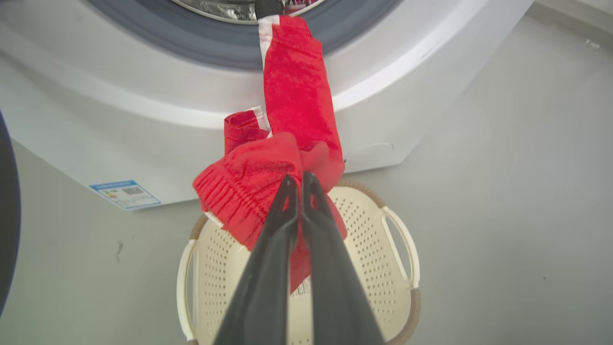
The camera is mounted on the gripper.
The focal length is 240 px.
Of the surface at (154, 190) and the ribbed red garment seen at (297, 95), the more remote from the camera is the surface at (154, 190).
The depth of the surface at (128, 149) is 314 mm.
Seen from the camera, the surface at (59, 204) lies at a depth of 491 mm.
